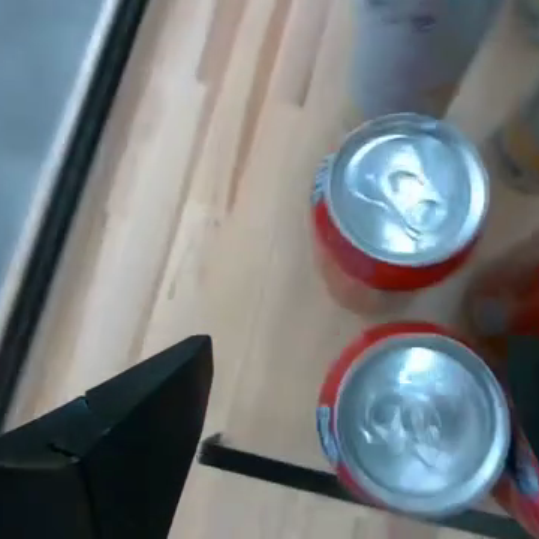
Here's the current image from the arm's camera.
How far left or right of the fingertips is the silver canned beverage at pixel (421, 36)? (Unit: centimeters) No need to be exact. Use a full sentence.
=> To line the gripper up with the silver canned beverage at pixel (421, 36), it needs to move 3 cm to the right.
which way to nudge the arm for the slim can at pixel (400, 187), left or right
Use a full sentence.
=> Relative to the gripper, the slim can at pixel (400, 187) is on the right.
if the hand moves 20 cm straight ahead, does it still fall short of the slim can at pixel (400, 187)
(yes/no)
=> no
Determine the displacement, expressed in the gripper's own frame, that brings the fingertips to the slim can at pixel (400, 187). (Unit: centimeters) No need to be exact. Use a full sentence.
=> In the end effector's own frame, reaching the slim can at pixel (400, 187) takes a move of 2 cm to the right, 3 cm up and 7 cm forward.
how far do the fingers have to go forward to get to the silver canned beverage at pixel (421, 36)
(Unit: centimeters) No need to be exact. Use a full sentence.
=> The gripper's remaining advance to be level with the silver canned beverage at pixel (421, 36) is 9 cm.
